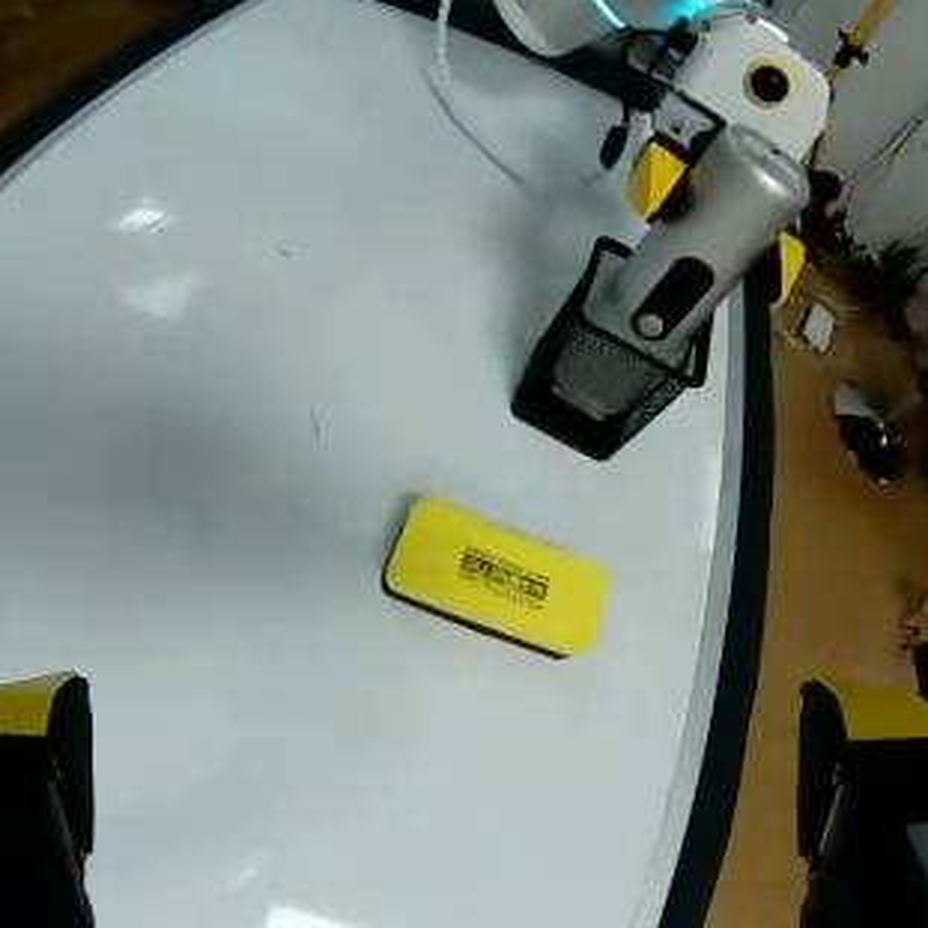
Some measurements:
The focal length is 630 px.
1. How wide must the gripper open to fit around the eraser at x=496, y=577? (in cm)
5.3 centimetres
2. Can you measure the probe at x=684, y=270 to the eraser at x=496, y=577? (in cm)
17.0 centimetres
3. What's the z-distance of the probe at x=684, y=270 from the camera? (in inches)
10.3 inches
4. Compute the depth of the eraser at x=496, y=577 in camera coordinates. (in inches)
11.8 inches
